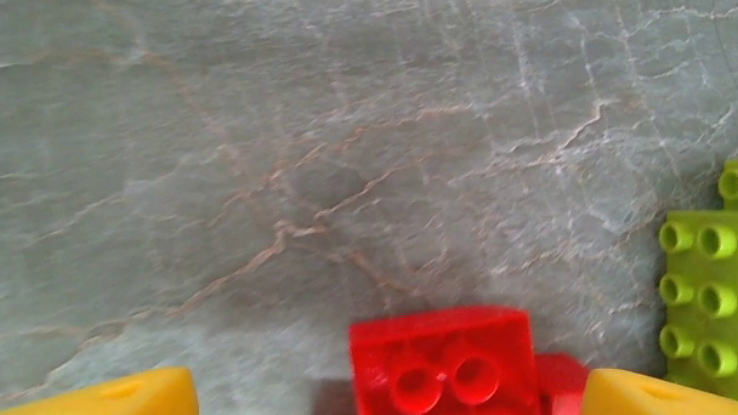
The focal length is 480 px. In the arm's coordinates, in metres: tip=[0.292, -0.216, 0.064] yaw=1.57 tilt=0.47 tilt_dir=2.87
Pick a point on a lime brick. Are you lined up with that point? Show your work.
Lime brick: at (722, 305)
Going straight down, the gripper lands at: (374, 349)
Error right in the picture ≈ 0.092 m
Error up in the picture ≈ 0.010 m
Picture right, in the arm's axes = (cos(yaw), sin(yaw)) = (cos(1.57), sin(1.57)) = (0.001, 1.000)
Picture up, in the arm's axes = (-sin(yaw), cos(yaw)) = (-1.000, 0.001)
Move = error right * picture right + error up * picture up = 0.092 * (0.001, 1.000) + 0.010 * (-1.000, 0.001) = (-0.010, 0.092) m
New position = tip + move = (0.292, -0.216) + (-0.010, 0.092) = (0.282, -0.124) m
Distance to move = sqrt((-0.010)^2 + 0.092^2) = 0.093 m
Lined up (within 0.02 m)? 0.093 >= 0.02, so no
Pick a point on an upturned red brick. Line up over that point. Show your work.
Upturned red brick: at (446, 377)
Going straight down, the gripper lands at: (374, 349)
Error right in the picture ≈ 0.019 m
Error up in the picture ≈ -0.008 m
Picture right, in the arm's axes = (cos(yaw), sin(yaw)) = (cos(1.57), sin(1.57)) = (0.001, 1.000)
Picture up, in the arm's axes = (-sin(yaw), cos(yaw)) = (-1.000, 0.001)
Move = error right * picture right + error up * picture up = 0.019 * (0.001, 1.000) + (-0.008) * (-1.000, 0.001) = (0.008, 0.019) m
New position = tip + move = (0.292, -0.216) + (0.008, 0.019) = (0.300, -0.197) m
Distance to move = sqrt(0.008^2 + 0.019^2) = 0.021 m
Lined up already (within 0.02 m)? 0.021 >= 0.02, so no
